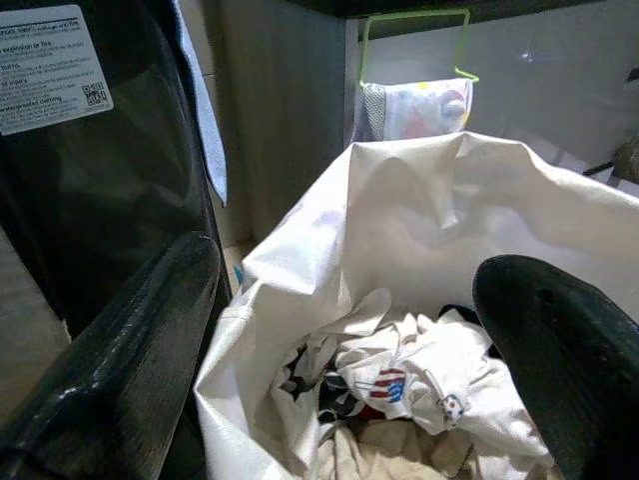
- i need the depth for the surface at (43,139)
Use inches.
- Depth: 8.6 in.
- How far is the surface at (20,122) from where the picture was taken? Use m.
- Close to 0.209 m.
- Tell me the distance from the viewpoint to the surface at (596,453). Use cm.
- About 6.3 cm.
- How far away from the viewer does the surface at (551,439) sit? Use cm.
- Somewhere near 7.4 cm.
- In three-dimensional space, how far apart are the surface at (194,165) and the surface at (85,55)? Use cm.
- Estimated: 9.6 cm.
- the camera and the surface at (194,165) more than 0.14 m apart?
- yep
